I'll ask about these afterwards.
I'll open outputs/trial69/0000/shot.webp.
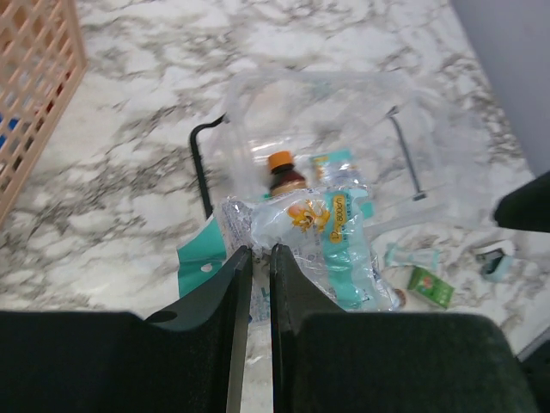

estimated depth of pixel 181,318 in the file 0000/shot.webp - 7.2 centimeters
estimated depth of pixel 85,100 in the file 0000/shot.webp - 35.3 centimeters
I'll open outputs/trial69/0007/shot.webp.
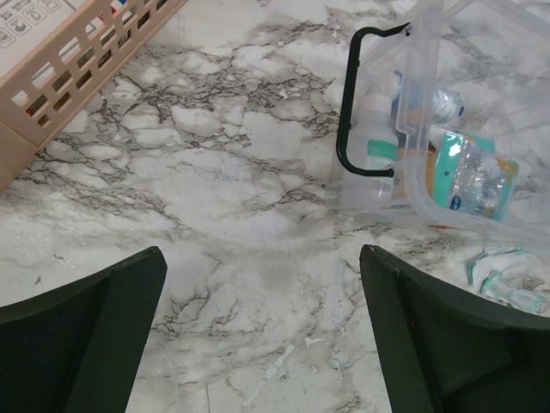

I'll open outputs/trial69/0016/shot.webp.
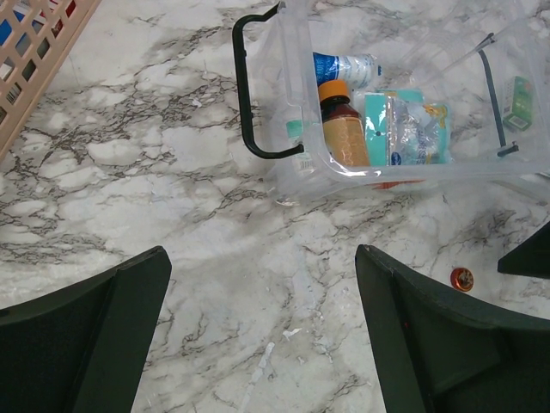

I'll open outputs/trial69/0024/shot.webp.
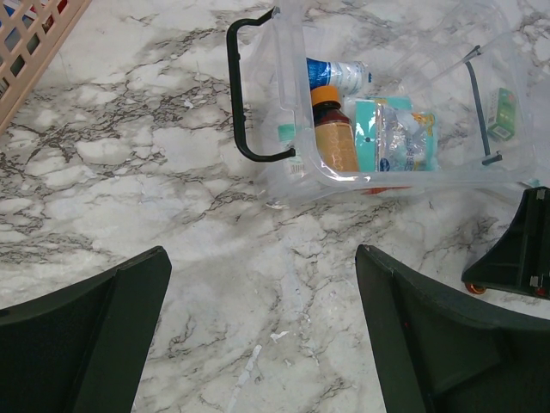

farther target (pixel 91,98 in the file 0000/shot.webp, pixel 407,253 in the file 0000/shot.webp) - pixel 407,253 in the file 0000/shot.webp
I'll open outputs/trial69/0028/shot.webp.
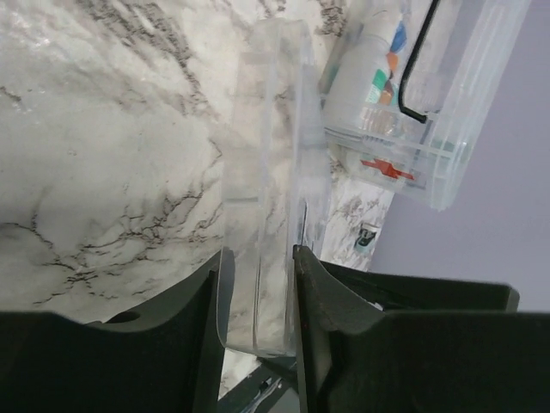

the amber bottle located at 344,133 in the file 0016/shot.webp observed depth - 29.7 centimeters
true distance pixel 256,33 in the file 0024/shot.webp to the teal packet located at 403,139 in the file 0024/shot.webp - 18.3 centimeters
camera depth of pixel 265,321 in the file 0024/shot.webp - 29.8 centimeters
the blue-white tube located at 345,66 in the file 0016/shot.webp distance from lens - 32.1 centimeters
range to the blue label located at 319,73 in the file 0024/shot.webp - 31.8 centimeters
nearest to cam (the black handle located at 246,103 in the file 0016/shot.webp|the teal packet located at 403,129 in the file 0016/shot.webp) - the black handle
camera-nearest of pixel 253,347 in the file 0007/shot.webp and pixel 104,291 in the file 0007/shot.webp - pixel 104,291 in the file 0007/shot.webp
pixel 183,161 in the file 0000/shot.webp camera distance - 37.7 centimeters
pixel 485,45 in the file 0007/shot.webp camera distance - 39.9 centimeters
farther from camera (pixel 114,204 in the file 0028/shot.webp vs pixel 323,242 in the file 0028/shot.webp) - pixel 323,242 in the file 0028/shot.webp
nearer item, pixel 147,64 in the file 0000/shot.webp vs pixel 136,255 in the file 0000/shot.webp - pixel 136,255 in the file 0000/shot.webp
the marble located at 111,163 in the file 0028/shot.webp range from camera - 15.1 centimeters
